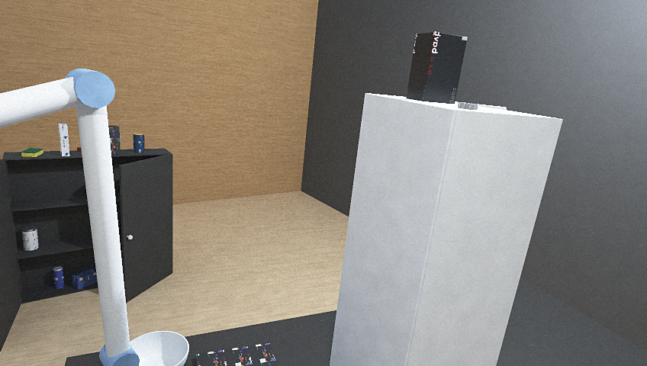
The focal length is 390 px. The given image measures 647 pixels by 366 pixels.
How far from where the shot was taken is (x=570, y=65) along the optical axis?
8.001 ft

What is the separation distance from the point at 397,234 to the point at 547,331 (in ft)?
3.428

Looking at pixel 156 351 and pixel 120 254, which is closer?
pixel 120 254

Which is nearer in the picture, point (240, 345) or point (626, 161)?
point (240, 345)

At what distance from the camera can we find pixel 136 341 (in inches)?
40.81

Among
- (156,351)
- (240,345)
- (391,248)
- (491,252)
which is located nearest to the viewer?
(491,252)

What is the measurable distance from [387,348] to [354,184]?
34.9 cm

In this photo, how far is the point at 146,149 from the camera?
262.4cm

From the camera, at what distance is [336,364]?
3.210 ft

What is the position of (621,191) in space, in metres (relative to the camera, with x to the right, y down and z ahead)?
(1.758, 0.052, 2.276)

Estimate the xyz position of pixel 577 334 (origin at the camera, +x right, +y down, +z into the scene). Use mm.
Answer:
(911, 544, 1386)

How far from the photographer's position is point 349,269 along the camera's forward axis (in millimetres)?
906

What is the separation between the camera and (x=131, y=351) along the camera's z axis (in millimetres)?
794

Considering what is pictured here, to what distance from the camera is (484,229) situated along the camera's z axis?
0.650m

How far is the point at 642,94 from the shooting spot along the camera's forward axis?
216.1cm

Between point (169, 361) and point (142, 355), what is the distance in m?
0.074

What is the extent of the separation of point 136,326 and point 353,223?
1.901 meters
